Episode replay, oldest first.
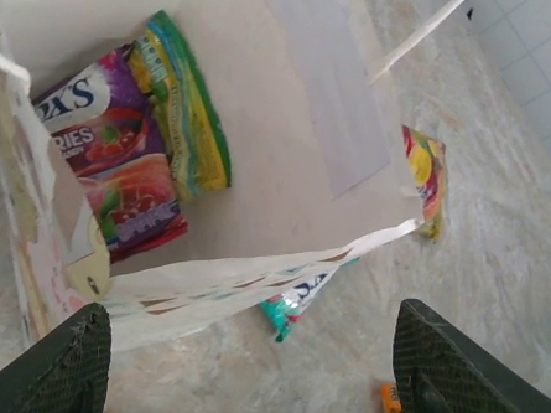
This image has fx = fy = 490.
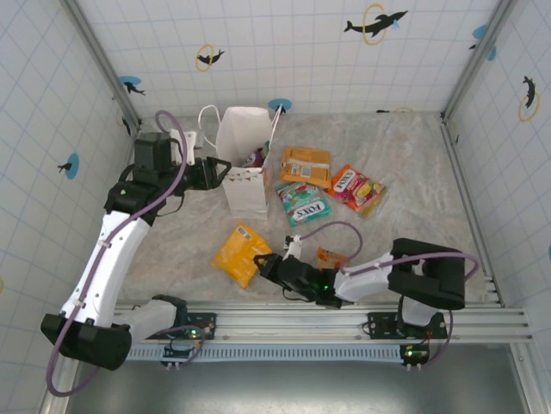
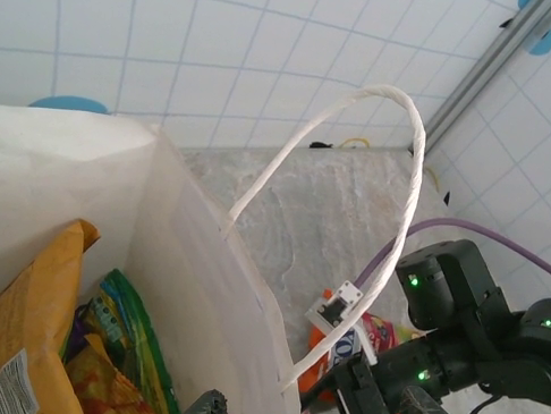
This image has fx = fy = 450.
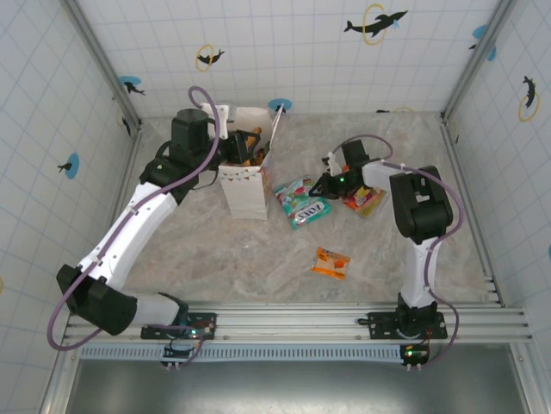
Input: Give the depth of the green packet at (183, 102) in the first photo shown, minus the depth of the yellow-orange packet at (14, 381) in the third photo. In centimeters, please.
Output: 12.4 centimeters
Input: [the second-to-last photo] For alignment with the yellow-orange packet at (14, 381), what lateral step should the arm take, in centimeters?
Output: left by 13.8 centimeters
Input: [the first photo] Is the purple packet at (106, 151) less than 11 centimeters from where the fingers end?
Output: nope
